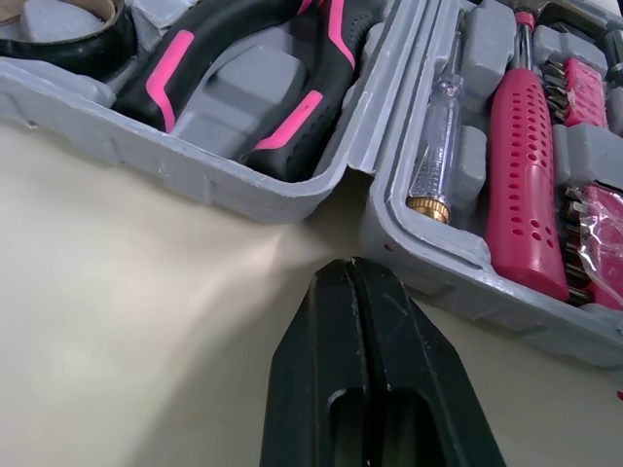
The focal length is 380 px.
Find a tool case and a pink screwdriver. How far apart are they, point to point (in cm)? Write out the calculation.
Tool case: at (442, 260), depth ≈ 8.5 cm
Pink screwdriver: at (522, 238), depth ≈ 9.8 cm
Offset across the image ≈ 2.6 cm
Depth offset = 9.8 - 8.5 = 1.3 cm
Distance = √(offset across the image² + depth offset²) = √(2.6² + 1.3²) = 2.9 cm
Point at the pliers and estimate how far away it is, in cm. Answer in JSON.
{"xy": [157, 92], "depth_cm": 9.1}
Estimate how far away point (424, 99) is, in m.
0.11
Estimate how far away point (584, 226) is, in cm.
11.0
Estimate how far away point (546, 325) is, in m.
0.09
